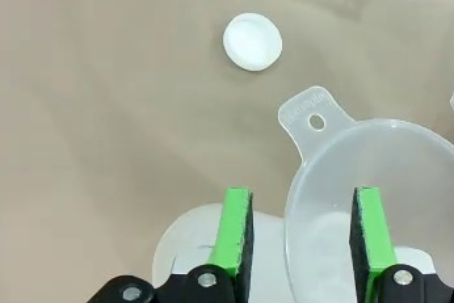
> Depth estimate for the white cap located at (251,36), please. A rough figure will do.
Around 43 centimetres.
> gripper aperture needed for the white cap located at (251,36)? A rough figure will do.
That'd be about 5 centimetres.
